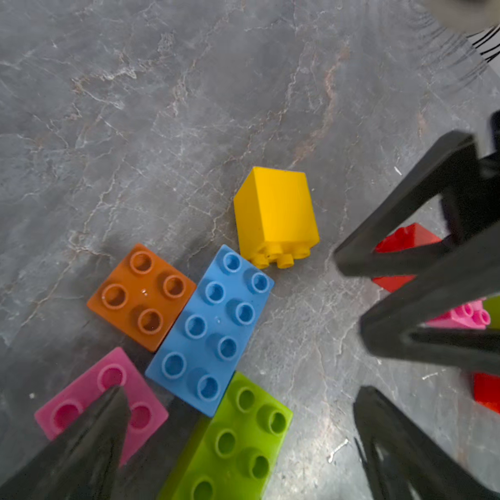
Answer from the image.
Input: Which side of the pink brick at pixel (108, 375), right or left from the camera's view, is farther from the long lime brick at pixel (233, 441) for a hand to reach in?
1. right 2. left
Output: 2
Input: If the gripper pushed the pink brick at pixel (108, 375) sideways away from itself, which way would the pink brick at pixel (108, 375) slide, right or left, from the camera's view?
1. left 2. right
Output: 1
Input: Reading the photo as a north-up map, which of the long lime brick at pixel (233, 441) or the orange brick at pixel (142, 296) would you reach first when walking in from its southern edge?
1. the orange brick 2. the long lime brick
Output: 2
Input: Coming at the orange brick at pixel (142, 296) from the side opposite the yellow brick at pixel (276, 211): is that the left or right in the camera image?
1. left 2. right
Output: 1
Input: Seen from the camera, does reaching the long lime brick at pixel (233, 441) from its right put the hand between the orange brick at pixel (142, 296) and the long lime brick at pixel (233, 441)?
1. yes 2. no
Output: 2
